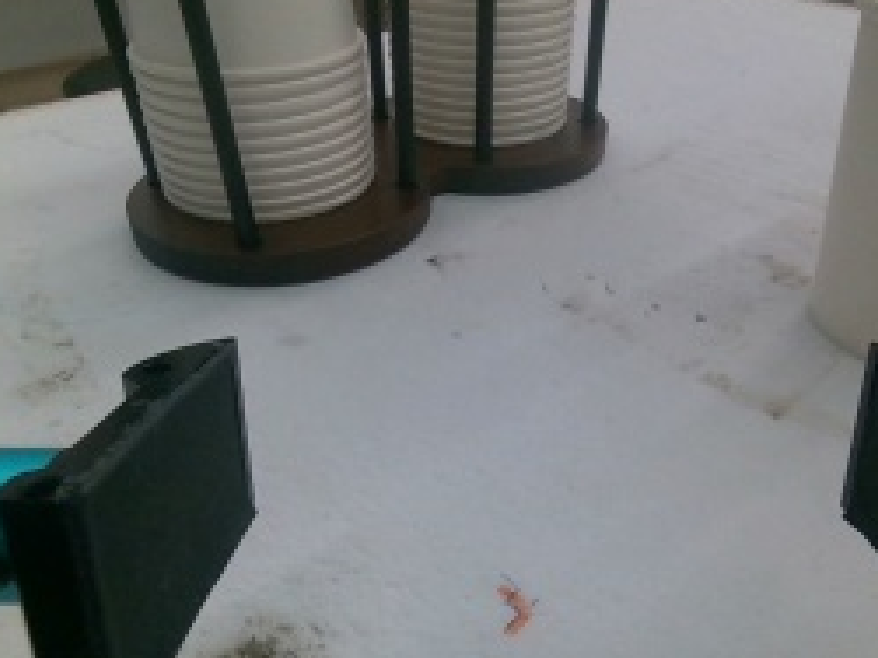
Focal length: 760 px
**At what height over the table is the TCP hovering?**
The tool tip's height over the table is 0.052 meters.

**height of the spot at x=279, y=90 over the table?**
Relative to the table, the height of the spot at x=279, y=90 is 0.055 meters.

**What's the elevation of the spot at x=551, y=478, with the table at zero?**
The spot at x=551, y=478 is 0.000 meters above the table.

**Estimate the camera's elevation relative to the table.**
The lens's height over the table is 0.127 meters.

